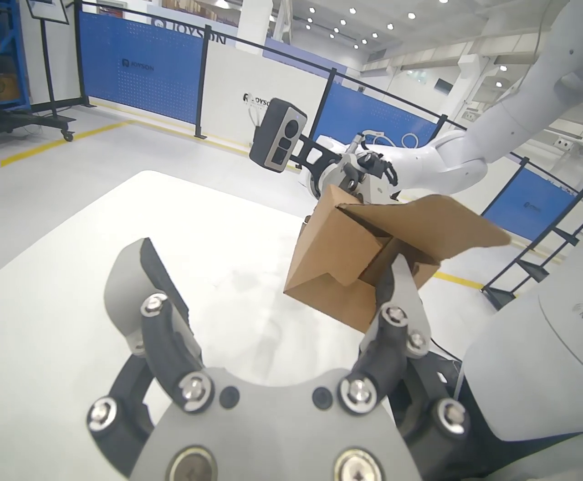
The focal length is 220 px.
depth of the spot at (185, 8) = 2.92 metres
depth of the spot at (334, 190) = 0.18 metres
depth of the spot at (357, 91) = 2.52 metres
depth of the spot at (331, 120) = 2.63 metres
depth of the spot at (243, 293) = 0.39 metres
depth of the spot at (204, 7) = 3.14 metres
